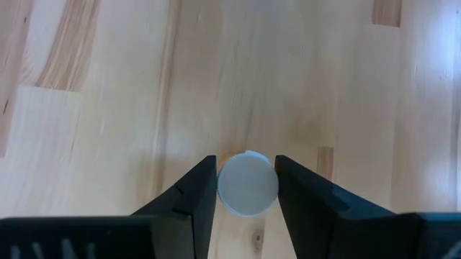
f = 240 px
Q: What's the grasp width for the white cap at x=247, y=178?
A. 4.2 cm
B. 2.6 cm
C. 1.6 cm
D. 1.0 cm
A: B.
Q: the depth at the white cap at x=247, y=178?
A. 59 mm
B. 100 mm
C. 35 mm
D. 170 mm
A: B.
